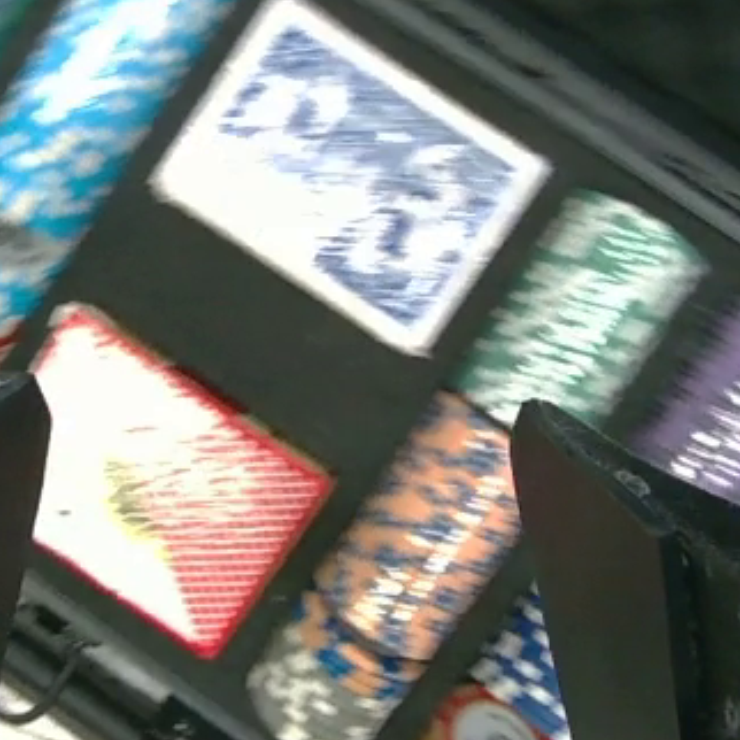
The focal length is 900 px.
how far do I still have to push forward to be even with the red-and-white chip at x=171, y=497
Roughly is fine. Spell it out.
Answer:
Five centimetres.
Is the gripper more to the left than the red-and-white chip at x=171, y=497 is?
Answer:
No.
